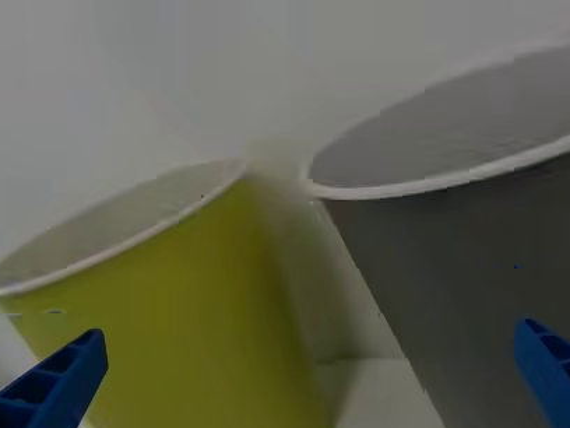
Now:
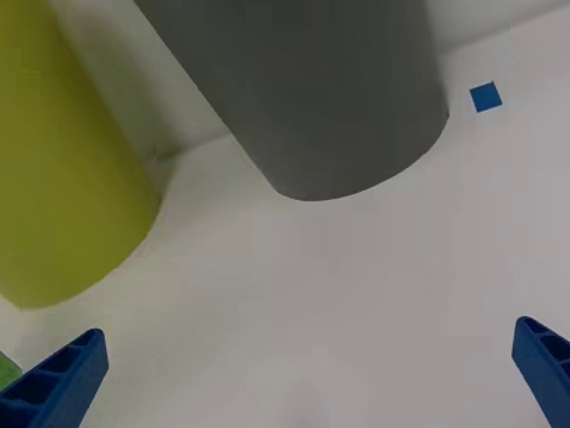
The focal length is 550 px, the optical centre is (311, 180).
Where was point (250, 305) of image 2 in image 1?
out of view
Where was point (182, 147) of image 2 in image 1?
[359, 354]
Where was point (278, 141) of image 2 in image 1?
out of view
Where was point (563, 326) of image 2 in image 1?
out of view
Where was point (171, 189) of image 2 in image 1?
[346, 411]
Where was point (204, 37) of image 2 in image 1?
[436, 339]
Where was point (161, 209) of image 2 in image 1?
out of view
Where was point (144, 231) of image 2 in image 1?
out of view
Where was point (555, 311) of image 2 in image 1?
out of view
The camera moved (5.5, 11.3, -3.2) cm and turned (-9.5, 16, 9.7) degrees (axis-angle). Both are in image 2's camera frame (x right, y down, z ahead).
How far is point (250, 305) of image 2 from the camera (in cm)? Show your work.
Match in image 1: out of view, so can't triangulate
Estimated depth ≈ 33.9 cm
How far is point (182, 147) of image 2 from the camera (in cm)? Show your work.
Match in image 1: (359, 354)
Lens distortion: small
Without the rotation = (359, 354) rotated by (9.5, -16, -9.7) degrees = (226, 261)
Disparity in y = 261 - 147 = 114 px
Pixels from centre = 261 - 180 = 81 px
Depth = (focal length * move down - pixels from centre * move ahead) / disparity = (550 * 11.3 - 81 * (-3.2)) / 114 = (6215 - (-259.2)) / 114 = 6474.2 / 114 = 56.8 cm
